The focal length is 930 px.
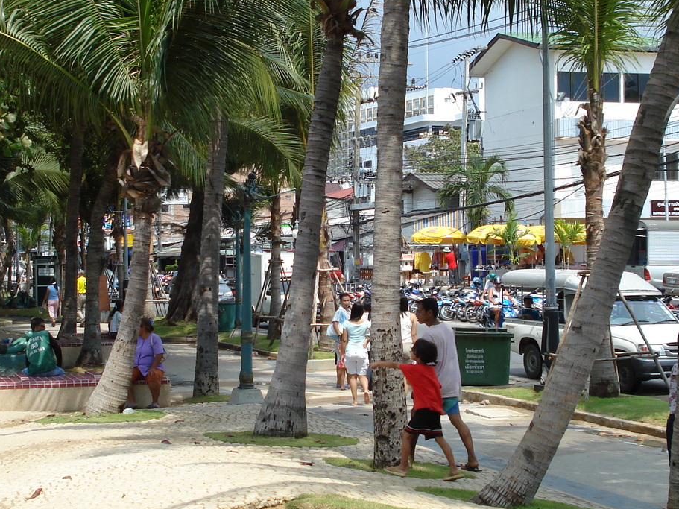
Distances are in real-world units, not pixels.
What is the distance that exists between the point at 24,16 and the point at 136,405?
5.76 metres

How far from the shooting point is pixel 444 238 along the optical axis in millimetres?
38711

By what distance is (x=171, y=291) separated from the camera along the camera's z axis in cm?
3348

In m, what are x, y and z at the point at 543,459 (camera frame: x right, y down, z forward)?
(1.61, 1.62, 7.53)

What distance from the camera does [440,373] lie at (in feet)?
31.3

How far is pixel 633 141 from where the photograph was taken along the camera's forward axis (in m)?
7.19

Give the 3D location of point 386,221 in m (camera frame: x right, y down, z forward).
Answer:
(0.45, -0.32, 9.10)

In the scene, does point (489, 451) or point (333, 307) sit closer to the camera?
point (489, 451)

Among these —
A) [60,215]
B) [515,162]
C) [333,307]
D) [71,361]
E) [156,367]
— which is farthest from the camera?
[515,162]

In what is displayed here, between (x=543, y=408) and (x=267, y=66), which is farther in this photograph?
(x=267, y=66)

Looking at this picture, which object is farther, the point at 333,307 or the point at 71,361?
the point at 333,307

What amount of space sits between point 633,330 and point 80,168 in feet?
37.5

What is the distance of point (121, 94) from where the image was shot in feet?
38.8

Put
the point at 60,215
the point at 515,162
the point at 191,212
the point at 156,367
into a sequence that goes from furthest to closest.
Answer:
the point at 515,162 → the point at 60,215 → the point at 191,212 → the point at 156,367

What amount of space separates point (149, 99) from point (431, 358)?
557 cm

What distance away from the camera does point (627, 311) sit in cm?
1698

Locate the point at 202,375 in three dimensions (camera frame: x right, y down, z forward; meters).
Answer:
(-2.19, 1.92, 14.86)

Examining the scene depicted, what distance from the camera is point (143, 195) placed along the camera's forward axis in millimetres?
12344

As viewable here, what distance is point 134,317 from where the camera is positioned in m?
12.7

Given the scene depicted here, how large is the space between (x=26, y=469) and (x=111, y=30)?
5893 mm

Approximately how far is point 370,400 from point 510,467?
841cm

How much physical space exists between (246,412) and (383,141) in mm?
5576

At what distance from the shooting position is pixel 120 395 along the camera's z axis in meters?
12.9
